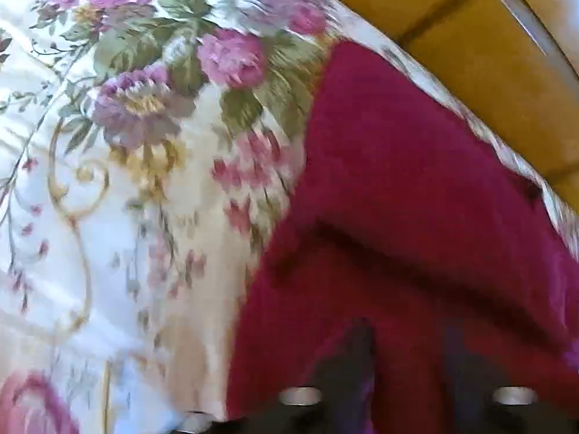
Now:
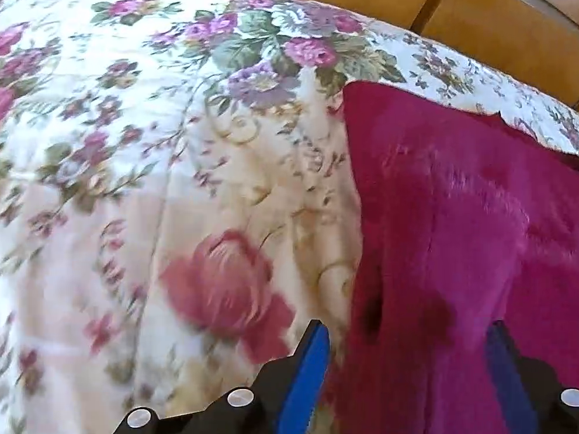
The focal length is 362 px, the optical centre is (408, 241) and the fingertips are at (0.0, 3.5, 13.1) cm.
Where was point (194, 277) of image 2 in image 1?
[1, 431]
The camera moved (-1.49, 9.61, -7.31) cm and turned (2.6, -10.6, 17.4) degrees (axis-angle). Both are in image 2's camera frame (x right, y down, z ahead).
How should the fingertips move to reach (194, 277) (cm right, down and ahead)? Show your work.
Match in image 1: (1, 431)
Lens distortion: too large to triangulate
Estimated depth ~ 14.1 cm
Right of the camera ~ -9.6 cm
Down from the camera ~ 1.6 cm
Offset = (right, down, depth) - fingertips = (-9.6, 1.6, 14.1) - (0.0, 3.5, 13.1) = (-9.6, -1.9, 1.0) cm
Between the fingers? no
